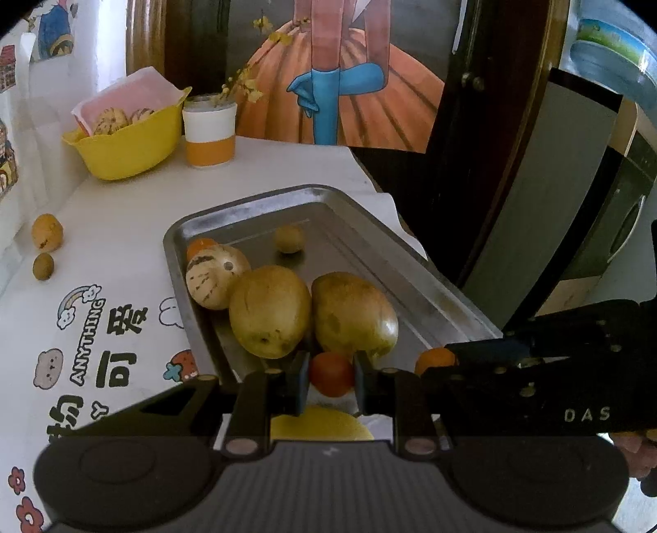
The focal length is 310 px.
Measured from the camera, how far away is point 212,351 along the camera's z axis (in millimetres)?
190

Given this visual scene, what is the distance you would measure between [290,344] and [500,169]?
2.650 ft

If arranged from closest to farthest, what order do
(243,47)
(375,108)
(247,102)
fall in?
(243,47) → (247,102) → (375,108)

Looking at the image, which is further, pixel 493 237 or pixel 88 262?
pixel 493 237

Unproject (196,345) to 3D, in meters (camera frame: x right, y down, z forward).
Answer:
(-0.090, 0.041, 0.187)

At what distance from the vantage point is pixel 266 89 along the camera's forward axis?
0.64 meters

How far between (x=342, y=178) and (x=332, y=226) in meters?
0.15

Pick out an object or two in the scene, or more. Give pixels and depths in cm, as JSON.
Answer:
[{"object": "yellow fruit", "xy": [320, 427], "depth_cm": 12.4}, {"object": "white-orange cup", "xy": [210, 135], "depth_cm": 37.3}, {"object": "metal tray", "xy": [411, 263], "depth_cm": 26.6}, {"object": "small brown fruit", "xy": [288, 239], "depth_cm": 26.7}, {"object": "striped pale melon", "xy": [214, 279], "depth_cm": 20.0}, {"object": "white tablecloth", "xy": [123, 213], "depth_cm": 30.8}]

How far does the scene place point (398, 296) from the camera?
0.25 metres

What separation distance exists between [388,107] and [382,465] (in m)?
0.87

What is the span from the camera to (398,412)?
7.6 cm

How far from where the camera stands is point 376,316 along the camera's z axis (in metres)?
0.18

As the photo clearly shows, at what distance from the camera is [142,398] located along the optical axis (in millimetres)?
162

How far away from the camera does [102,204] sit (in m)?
0.32

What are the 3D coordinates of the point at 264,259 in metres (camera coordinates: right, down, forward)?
(-0.060, -0.023, 0.272)

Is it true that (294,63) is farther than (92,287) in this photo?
Yes

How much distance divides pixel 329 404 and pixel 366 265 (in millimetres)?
137

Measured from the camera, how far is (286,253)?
27.4 centimetres
